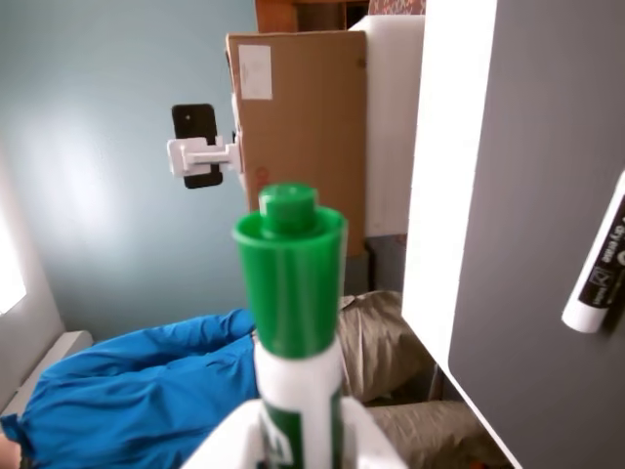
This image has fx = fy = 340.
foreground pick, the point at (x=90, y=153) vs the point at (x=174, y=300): point at (x=90, y=153)
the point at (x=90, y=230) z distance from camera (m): 1.87
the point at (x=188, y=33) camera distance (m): 1.69
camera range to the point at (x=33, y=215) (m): 1.80
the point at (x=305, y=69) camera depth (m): 0.54
